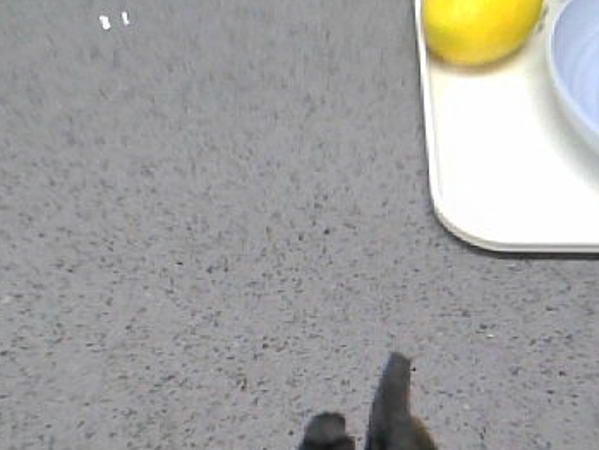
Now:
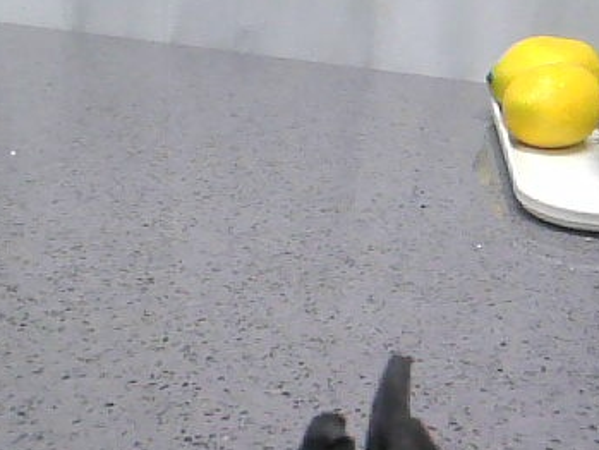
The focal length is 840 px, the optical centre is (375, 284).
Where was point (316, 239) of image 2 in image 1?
[202, 339]
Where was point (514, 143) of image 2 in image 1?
[435, 64]
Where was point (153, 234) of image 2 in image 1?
[13, 373]
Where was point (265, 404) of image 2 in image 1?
out of view
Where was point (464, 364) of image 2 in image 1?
out of view
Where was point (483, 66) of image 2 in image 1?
out of view
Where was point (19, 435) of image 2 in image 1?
out of view
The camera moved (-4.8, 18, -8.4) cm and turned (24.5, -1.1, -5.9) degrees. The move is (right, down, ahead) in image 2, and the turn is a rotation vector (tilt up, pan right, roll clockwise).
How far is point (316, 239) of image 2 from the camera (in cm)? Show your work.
In image 1: (202, 339)
Lens distortion: small
Without the rotation = (202, 339) rotated by (-24.5, 1.1, 5.9) degrees = (173, 712)
Parallax in y = 712 - 239 = 473 px
Pixels from centre = 712 - 284 = 428 px
Depth = (focal length * move down - pixels from centre * move ahead) / parallax = (840 * 18 - 428 * (-8.4)) / 473 = (15120 - (-3595.2)) / 473 = 18715.2 / 473 = 39.6 cm
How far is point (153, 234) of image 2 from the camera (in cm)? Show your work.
In image 1: (13, 373)
Lens distortion: small
Without the rotation = (13, 373) rotated by (-24.5, 1.1, 5.9) degrees = (-46, 730)
Parallax in y = 730 - 234 = 496 px
Pixels from centre = 730 - 284 = 446 px
Depth = (focal length * move down - pixels from centre * move ahead) / parallax = (840 * 18 - 446 * (-8.4)) / 496 = (15120 - (-3746.4)) / 496 = 18866.4 / 496 = 38.0 cm
